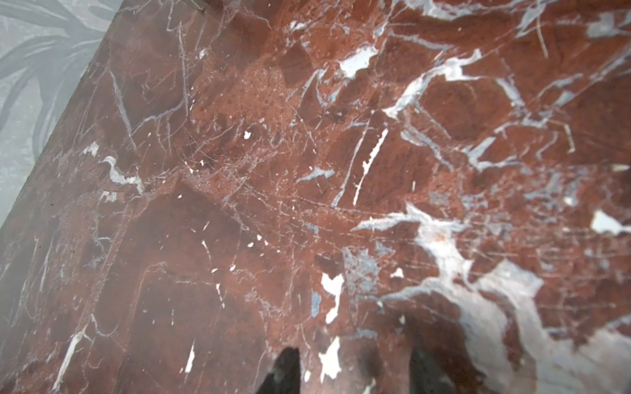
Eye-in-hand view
(1) Is the point at (269,294) more than 0.07 metres from where the picture was taken?
Solution: Yes
(2) Is the red marble tabletop at (449,113) more than 0.057 metres from where the picture was taken?
Solution: Yes
(3) Is the point at (38,112) more than 0.8 metres from where the picture was taken?
Solution: No
(4) Is the point at (393,80) more than 0.09 metres from where the picture was taken?
Solution: Yes
(5) Is the point at (577,107) more than 0.04 metres from where the picture was taken?
Solution: Yes
(6) Is the point at (89,289) more than 0.1 metres from where the picture was taken?
Solution: Yes
(7) farther from camera: the point at (40,180) or the point at (472,98)?
Solution: The point at (40,180)
(8) Roughly how far is the point at (89,289) from the red marble tabletop at (449,113) in the actual scene? Give it in metres.
Solution: Approximately 0.279 metres
